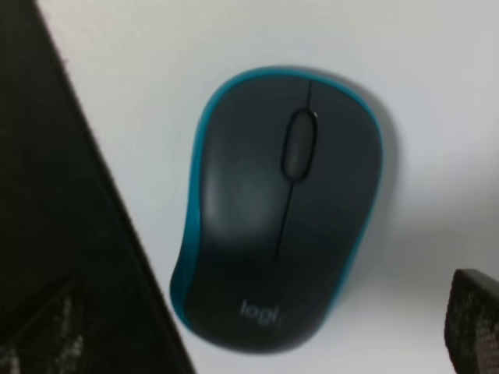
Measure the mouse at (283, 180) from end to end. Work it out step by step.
Physical size ≈ 8.6 cm
Edge pixels: (255, 352), (302, 70)
Size in the image = √((302 - 255)² + (352 - 70)²) = 286 px
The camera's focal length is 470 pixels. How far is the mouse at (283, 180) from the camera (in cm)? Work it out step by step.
Distance = focal length × physical size / size in the image = 470 × 8.6 / 286 = 14.1 cm
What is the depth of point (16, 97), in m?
0.151
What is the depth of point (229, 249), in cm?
13.3
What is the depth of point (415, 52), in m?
0.148
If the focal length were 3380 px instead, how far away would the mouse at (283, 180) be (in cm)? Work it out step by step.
Distance = focal length × physical size / size in the image = 3380 × 8.6 / 286 = 101.6 cm
